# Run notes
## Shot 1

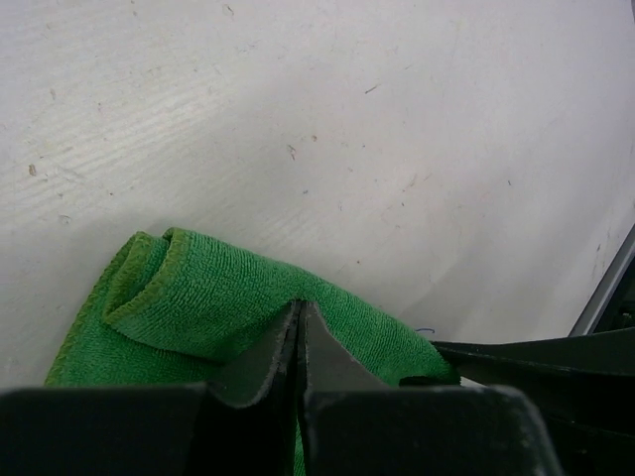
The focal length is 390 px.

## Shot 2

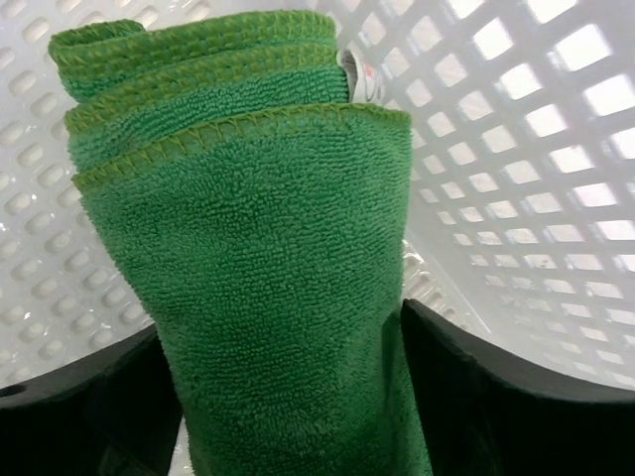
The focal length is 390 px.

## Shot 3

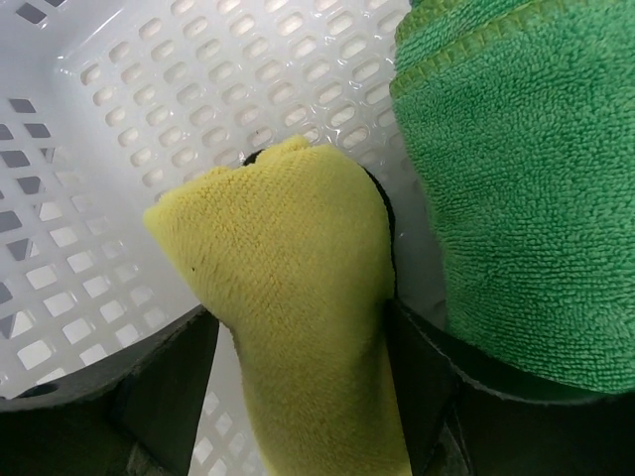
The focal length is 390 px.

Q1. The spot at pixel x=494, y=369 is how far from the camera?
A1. I'd say 8.2 cm.

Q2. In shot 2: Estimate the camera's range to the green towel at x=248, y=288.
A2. 8.0 cm, roughly.

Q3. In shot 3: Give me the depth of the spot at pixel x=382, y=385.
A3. Maybe 12.9 cm.

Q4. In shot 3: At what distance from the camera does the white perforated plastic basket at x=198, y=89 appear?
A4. Estimated at 15.4 cm.

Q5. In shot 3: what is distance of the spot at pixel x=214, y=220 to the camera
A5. The depth is 11.0 cm.

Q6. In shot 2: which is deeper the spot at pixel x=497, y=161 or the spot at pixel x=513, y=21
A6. That's the spot at pixel x=497, y=161.

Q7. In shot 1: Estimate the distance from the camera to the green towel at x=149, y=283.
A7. It's about 12.5 cm away.

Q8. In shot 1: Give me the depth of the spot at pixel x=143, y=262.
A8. About 12.6 cm.

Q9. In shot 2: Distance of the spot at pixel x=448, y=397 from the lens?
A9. Approximately 9.8 cm.

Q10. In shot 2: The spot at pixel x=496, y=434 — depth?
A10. Approximately 7.2 cm.

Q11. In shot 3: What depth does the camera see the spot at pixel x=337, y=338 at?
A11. Estimated at 11.7 cm.

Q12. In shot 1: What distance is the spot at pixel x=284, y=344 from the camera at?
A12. Estimated at 9.9 cm.

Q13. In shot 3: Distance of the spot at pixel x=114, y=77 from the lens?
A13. About 15.7 cm from the camera.

